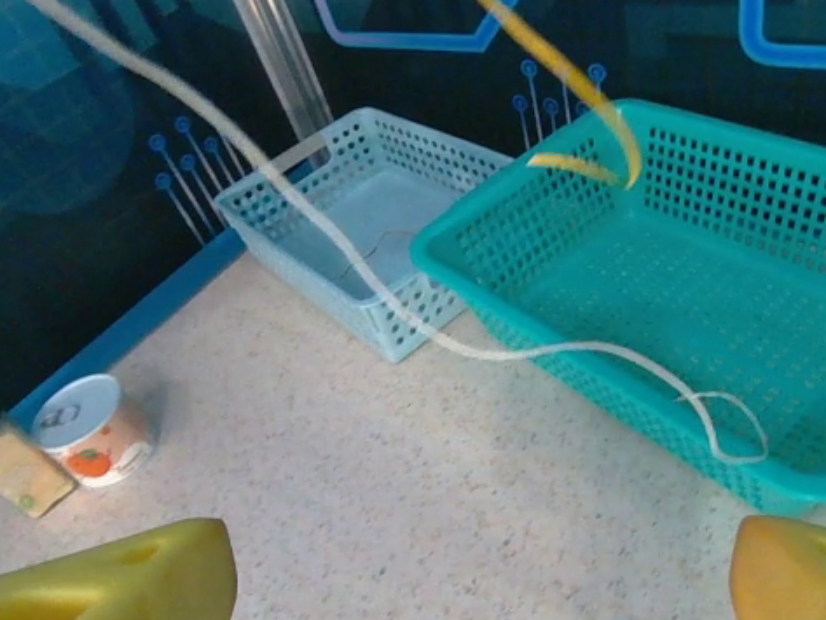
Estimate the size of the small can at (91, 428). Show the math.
True size ≈ 9.4 cm
Endpoints: (59, 390), (130, 474)
Size in the image = √((130 − 59)² + (474 − 390)²) = 110 px
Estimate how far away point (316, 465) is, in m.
0.532
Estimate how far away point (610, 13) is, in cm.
57.9
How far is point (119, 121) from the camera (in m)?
0.709
